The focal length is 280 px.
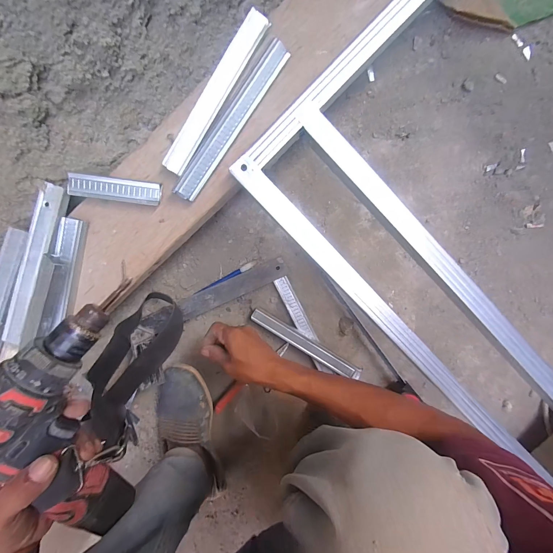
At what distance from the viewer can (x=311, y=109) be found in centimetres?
35.5

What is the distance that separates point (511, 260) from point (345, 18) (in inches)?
21.55

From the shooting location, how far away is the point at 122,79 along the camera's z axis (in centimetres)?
35.0

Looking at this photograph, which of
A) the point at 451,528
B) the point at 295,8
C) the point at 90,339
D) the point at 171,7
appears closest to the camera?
the point at 451,528

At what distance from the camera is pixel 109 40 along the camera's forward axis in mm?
303

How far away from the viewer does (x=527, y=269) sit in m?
0.593

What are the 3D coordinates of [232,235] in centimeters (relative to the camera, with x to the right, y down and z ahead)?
(-8.2, -7.7, 52.2)

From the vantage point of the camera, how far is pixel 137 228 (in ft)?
1.252

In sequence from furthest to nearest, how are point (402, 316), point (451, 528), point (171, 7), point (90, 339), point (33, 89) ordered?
point (402, 316), point (171, 7), point (33, 89), point (90, 339), point (451, 528)

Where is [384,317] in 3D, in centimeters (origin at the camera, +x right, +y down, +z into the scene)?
(14.7, 5.6, 38.4)

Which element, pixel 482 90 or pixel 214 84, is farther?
pixel 482 90

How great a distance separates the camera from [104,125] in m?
0.364

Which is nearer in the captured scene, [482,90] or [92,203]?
[92,203]

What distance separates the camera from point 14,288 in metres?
0.363

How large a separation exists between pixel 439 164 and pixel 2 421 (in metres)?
0.709

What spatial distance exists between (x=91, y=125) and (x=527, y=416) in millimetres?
889

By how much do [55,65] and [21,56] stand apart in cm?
2.9

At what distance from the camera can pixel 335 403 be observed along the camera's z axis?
1.171ft

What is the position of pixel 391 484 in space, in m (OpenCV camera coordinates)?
(0.067, 0.120, 0.163)

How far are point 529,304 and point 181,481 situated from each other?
72.1cm

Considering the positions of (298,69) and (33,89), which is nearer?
(33,89)

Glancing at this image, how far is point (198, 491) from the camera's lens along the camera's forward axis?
1.435 ft

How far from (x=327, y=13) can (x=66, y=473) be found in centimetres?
59.9
